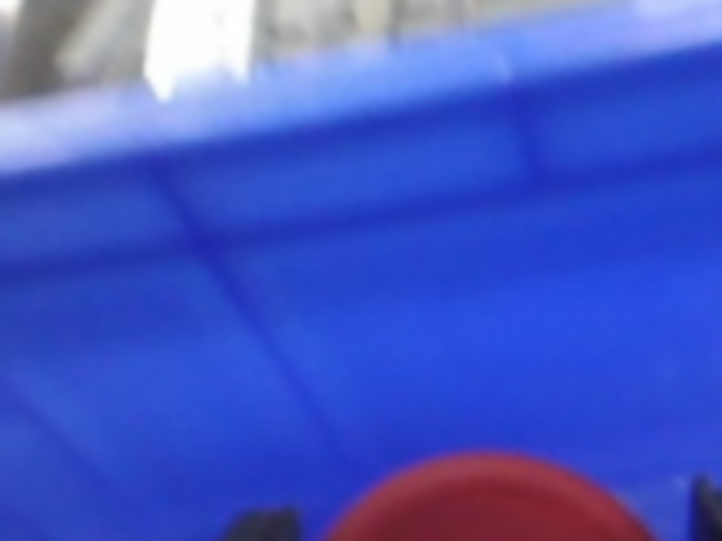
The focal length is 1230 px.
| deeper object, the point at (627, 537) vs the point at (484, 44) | the point at (484, 44) |
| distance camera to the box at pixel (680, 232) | 9 inches |
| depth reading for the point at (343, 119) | 9 inches |
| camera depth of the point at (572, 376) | 11 inches |
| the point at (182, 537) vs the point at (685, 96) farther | the point at (182, 537) |
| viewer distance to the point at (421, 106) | 9 inches |
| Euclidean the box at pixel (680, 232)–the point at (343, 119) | 3 inches |
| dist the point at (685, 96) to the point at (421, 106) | 2 inches |
